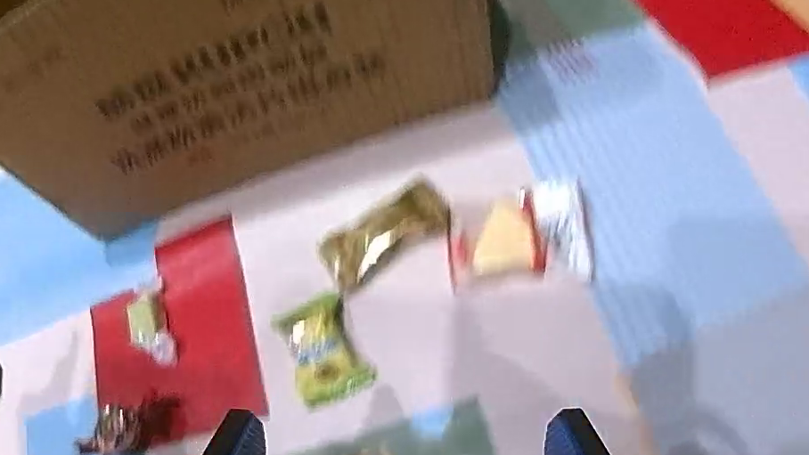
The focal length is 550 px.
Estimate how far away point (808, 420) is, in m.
0.174
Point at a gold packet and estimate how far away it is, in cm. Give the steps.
Pixel: (419, 213)
Endpoints: (328, 267), (443, 199)
Size in the image = √((443 - 328)² + (267 - 199)²) = 134 px
Real size ≈ 5.9 cm
Distance = focal length · real size / size in the image = 550 · 5.9 / 134 = 24.2 cm
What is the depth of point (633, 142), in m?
0.240
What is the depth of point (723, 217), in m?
0.216
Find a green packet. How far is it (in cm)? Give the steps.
Pixel: (330, 369)
Endpoints: (301, 305), (344, 397)
Size in the image = √((344 - 301)² + (397 - 305)²) = 102 px
Real size ≈ 4.3 cm
Distance = focal length · real size / size in the image = 550 · 4.3 / 102 = 23.2 cm
